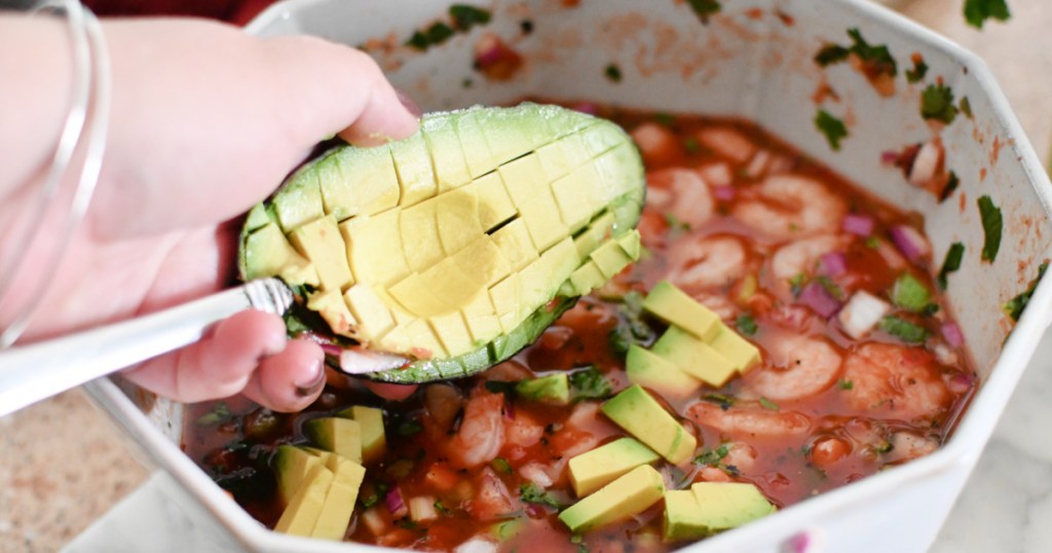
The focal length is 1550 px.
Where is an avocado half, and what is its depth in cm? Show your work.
Pixel: (453, 232)
Endpoints: (242, 278), (643, 188)
Size in pixels = √((643 - 242)² + (278 - 188)²) = 411 px
Real size ≈ 11.2 cm
Depth = focal length · real size / size in pixels = 1550 · 11.2 / 411 = 42.2 cm
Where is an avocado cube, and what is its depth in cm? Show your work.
Pixel: (615, 501)
Endpoints: (564, 523), (661, 478)
Size in pixels = √((661 - 564)² + (523 - 478)²) = 107 px
Real size ≈ 2.8 cm
Depth = focal length · real size / size in pixels = 1550 · 2.8 / 107 = 40.6 cm
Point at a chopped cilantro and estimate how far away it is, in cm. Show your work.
Pixel: (990, 227)
Endpoints: (988, 196), (992, 261)
Size in pixels = √((992 - 988)² + (261 - 196)²) = 65 px
Real size ≈ 1.9 cm
Depth = focal length · real size / size in pixels = 1550 · 1.9 / 65 = 45.3 cm
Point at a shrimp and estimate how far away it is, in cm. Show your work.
Pixel: (749, 420)
Endpoints: (687, 414), (810, 427)
Size in pixels = √((810 - 687)² + (427 - 414)²) = 124 px
Real size ≈ 3.5 cm
Depth = focal length · real size / size in pixels = 1550 · 3.5 / 124 = 43.8 cm
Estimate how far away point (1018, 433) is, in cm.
45.9
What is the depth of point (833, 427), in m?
0.443
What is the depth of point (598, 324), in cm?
47.3
